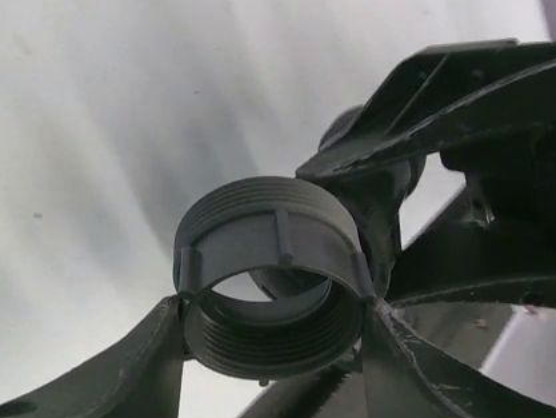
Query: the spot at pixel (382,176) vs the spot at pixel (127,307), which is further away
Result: The spot at pixel (127,307)
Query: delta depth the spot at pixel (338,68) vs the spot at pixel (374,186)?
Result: Approx. 187 mm
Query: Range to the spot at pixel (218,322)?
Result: Approx. 155 mm
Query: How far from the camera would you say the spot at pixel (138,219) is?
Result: Approx. 284 mm
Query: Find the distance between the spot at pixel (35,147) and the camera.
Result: Approx. 253 mm
